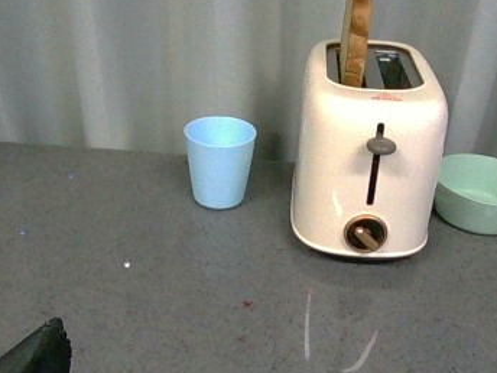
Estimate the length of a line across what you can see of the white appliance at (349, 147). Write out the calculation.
Actual size ≈ 12.5 cm
Edge pixels: (300, 142), (441, 157)
Size in pixels = sqrt((441 - 300)^2 + (157 - 142)^2) = 142 px
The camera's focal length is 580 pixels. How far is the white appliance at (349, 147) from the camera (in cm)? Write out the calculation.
Depth = focal length * actual size / size in pixels = 580 * 12.5 / 142 = 51.1 cm
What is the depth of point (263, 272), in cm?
55.4
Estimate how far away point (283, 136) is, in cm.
78.2
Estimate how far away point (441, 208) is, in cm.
64.4
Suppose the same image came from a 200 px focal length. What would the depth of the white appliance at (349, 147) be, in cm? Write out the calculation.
Depth = focal length * actual size / size in pixels = 200 * 12.5 / 142 = 17.6 cm
